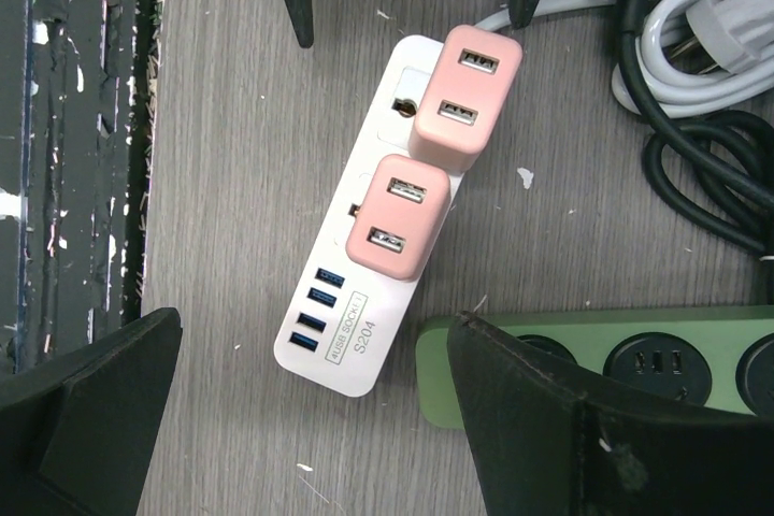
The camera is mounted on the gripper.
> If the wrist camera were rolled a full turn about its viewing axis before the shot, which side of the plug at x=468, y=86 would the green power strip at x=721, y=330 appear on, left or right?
right
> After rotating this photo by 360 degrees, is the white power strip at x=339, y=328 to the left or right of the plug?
left
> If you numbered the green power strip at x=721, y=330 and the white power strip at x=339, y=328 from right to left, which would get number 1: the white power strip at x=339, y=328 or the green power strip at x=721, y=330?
the green power strip
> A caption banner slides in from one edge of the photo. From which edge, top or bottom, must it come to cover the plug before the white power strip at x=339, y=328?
top
